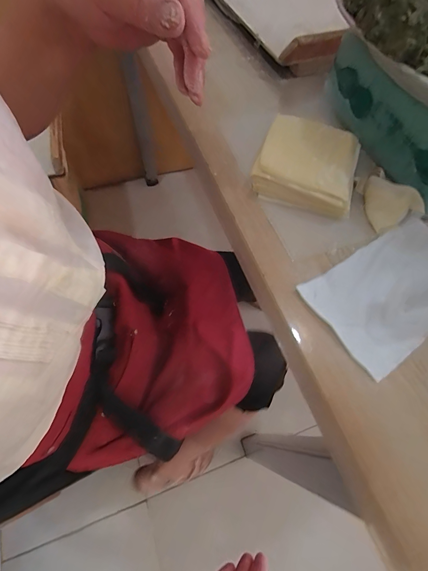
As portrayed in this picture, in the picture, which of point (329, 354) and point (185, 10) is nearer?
point (185, 10)

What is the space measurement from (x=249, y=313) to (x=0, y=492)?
0.459 m

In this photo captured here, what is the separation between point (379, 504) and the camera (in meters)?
0.184

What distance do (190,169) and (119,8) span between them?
3.453 ft

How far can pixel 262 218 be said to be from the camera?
28.4cm

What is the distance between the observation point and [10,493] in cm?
39.1

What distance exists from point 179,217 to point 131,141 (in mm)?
348

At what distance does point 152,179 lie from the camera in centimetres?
122.5

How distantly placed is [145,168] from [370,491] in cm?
122.0

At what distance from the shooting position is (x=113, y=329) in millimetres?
339

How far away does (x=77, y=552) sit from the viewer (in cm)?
72.6

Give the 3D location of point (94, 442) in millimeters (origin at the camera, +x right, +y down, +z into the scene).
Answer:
(-144, 188, 343)

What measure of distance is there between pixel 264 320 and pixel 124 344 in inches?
11.79

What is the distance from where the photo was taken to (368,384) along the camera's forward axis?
8.63 inches

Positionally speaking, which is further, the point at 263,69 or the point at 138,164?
the point at 138,164

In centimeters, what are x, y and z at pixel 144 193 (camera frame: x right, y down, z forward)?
(-30.6, -40.6, 126.2)

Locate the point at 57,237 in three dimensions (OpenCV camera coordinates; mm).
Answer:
(-120, -36, 219)

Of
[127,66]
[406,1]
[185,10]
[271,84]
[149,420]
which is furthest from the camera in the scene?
[127,66]

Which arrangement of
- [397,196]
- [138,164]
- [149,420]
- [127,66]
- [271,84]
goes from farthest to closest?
[138,164]
[127,66]
[271,84]
[149,420]
[397,196]

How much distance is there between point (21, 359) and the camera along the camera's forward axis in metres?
0.176

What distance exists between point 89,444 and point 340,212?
0.385m

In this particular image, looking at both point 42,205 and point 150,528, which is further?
point 150,528

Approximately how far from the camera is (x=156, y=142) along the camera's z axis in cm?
107.1
